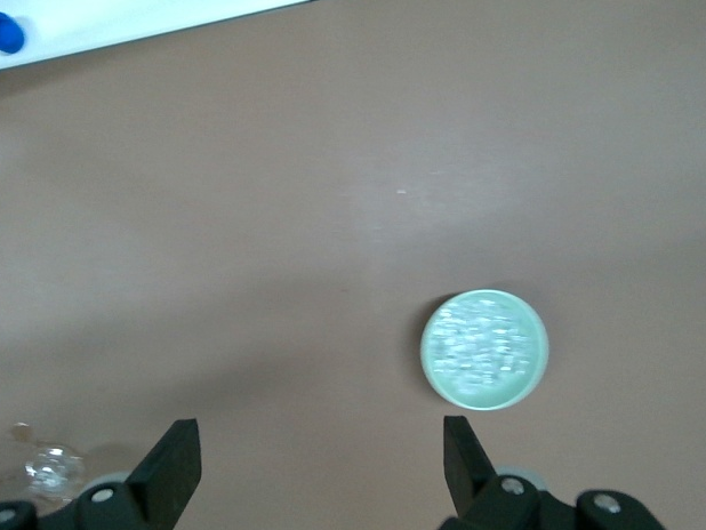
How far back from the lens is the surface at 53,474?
Around 54.3cm.
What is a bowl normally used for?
Holding food or small items
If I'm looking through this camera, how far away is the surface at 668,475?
Somewhere near 54.7cm.
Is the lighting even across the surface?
No, there are soft shadows and glare
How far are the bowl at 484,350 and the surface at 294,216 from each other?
That's roughly 27.3cm.
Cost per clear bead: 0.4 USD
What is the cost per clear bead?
Each clear bead costs 0.4 USD.
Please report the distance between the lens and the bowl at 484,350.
Looks like 51.3cm.
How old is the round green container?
Can't tell from the photo
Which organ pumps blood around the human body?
The heart
